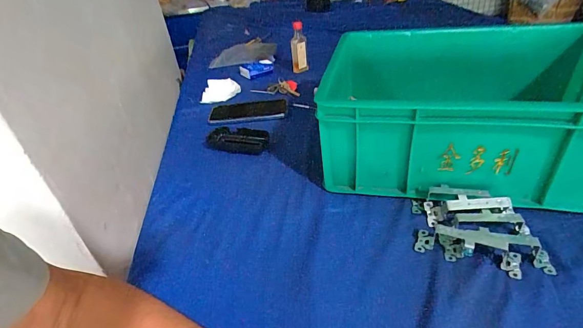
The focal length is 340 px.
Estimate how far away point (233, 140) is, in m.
0.61
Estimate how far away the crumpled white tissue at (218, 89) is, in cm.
79.6
